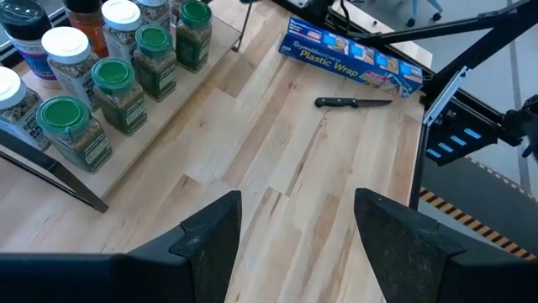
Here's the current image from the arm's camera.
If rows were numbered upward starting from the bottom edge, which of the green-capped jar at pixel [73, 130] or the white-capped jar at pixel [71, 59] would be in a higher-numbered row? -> The white-capped jar.
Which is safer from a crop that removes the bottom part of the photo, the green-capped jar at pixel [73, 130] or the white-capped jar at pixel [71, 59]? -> The white-capped jar.
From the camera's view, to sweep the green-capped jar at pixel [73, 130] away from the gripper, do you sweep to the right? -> No.
